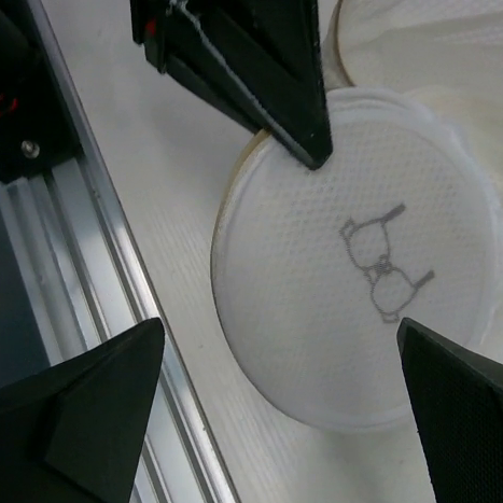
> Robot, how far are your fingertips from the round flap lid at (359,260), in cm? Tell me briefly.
Around 6.8 cm to the round flap lid at (359,260).
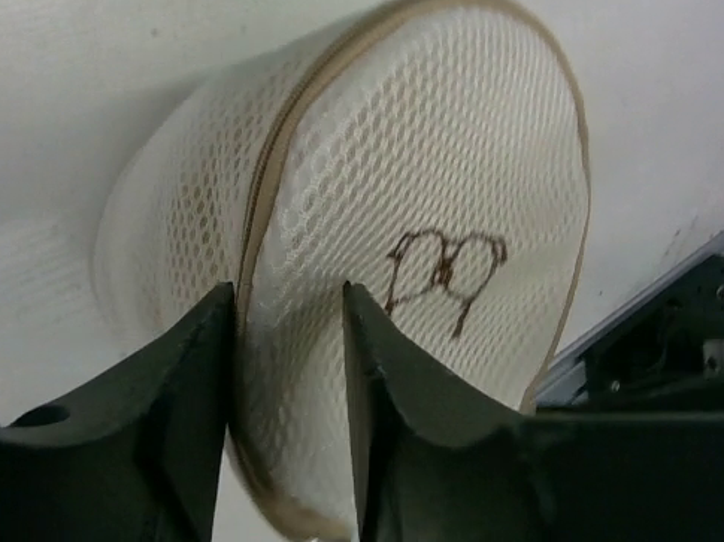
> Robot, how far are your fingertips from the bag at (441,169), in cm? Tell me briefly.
Around 5.1 cm to the bag at (441,169).
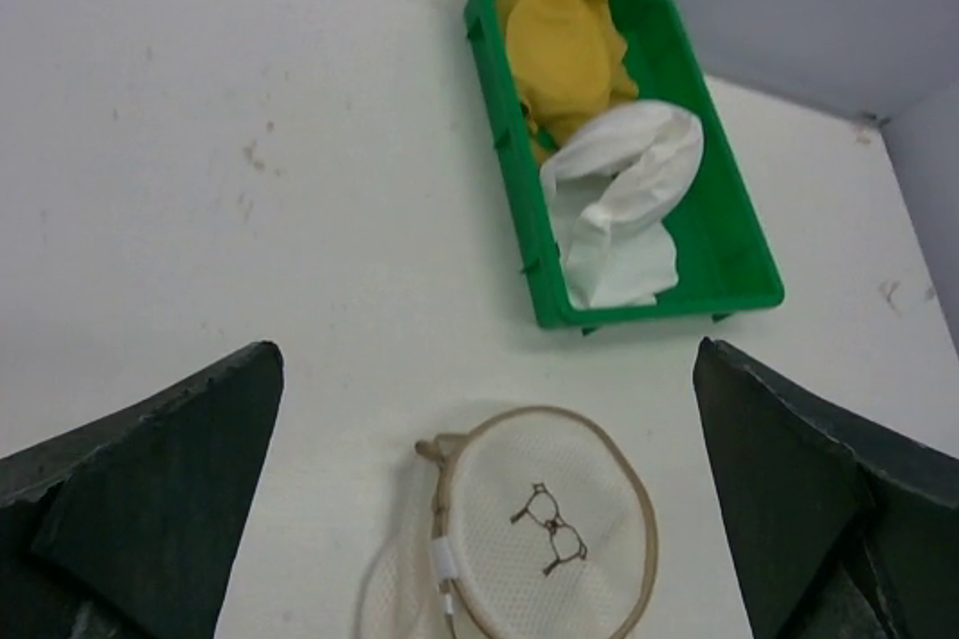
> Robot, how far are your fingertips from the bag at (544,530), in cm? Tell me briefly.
Around 35.0 cm to the bag at (544,530).
